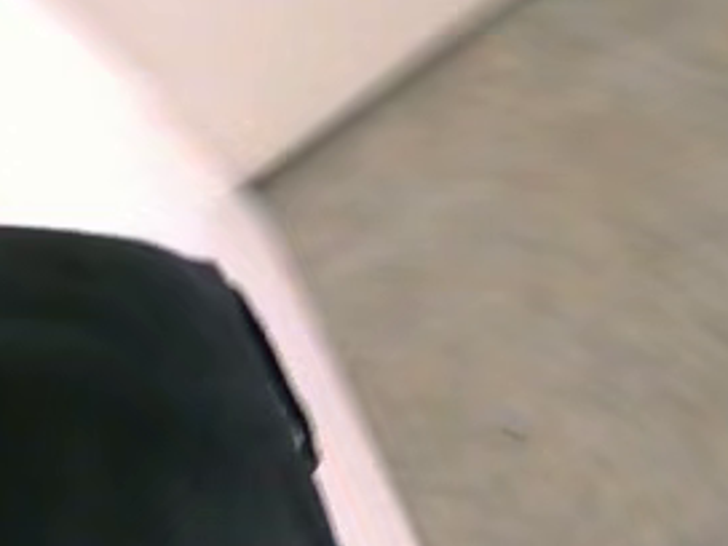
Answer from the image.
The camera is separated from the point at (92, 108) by 705 millimeters.
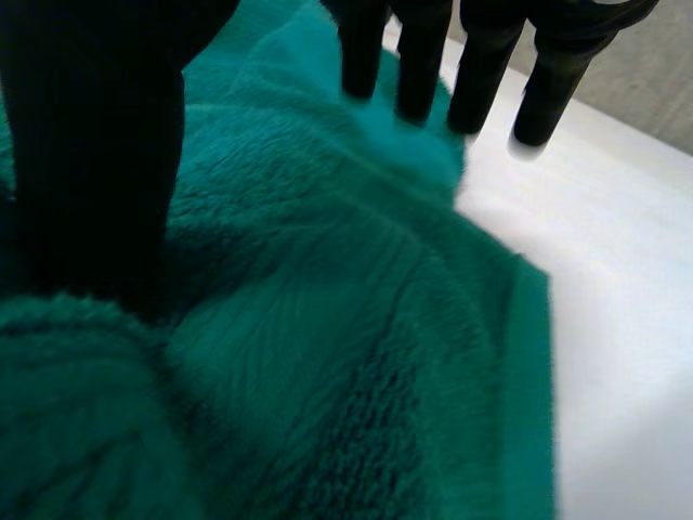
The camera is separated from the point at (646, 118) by 488 millimeters.
